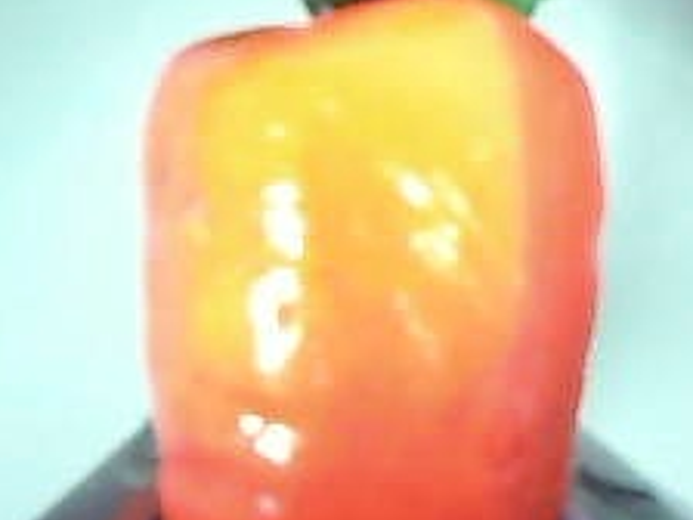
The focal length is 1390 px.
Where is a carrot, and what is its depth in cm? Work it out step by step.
Location: (372, 171)
Opposite edges: (162, 459), (570, 459)
Size in the image = 570 - 162 = 408 px
True size ≈ 3.0 cm
Distance = focal length · true size / size in the image = 1390 · 3.0 / 408 = 10.2 cm
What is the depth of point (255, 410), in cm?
9.8
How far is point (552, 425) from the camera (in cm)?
10.1
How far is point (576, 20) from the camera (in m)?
0.23
